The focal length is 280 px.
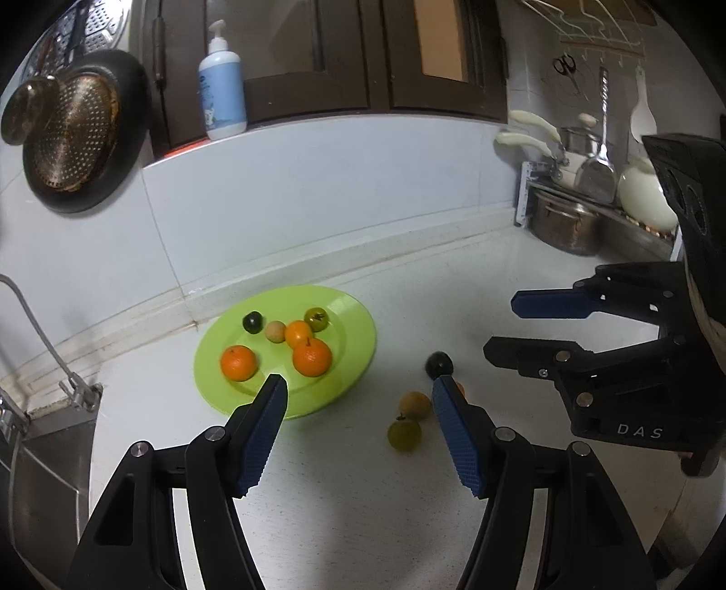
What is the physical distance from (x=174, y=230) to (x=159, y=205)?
0.044 m

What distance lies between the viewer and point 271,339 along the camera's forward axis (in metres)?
0.312

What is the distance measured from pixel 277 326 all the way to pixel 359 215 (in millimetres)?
223

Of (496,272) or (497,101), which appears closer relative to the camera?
(496,272)

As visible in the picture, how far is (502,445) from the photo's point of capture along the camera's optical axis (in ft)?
0.219

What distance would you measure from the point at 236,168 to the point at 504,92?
0.641 m

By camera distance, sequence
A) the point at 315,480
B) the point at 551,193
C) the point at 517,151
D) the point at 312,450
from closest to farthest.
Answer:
the point at 315,480
the point at 312,450
the point at 551,193
the point at 517,151

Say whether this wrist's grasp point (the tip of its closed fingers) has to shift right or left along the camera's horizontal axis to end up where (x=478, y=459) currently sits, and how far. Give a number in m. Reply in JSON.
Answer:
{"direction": "right", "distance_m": 0.034}

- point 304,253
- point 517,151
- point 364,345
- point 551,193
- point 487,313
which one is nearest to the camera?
point 364,345

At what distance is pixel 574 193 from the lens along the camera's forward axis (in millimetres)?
407

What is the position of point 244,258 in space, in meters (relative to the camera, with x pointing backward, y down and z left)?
(-0.379, -0.073, 0.168)

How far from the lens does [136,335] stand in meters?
0.332

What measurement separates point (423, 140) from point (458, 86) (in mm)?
213

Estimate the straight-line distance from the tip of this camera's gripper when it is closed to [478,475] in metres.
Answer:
0.077

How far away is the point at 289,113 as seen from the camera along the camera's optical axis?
347mm

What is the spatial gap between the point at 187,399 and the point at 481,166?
0.630m

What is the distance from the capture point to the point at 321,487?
18.8 centimetres

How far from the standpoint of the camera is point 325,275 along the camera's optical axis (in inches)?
17.26

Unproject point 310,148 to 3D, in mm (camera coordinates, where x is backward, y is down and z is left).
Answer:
(-336, -219, 68)

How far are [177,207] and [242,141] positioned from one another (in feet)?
0.396

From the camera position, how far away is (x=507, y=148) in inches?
18.81

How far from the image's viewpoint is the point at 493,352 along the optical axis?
131 mm

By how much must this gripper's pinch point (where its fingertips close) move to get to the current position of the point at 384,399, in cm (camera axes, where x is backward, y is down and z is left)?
(-12.5, 5.3, -2.4)

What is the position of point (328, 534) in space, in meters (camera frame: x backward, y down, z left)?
(-0.155, 0.168, 0.023)

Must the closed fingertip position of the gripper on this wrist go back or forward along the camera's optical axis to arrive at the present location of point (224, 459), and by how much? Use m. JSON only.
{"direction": "back", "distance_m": 0.065}

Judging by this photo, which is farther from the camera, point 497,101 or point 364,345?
point 497,101

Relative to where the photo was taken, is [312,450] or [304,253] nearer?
[312,450]
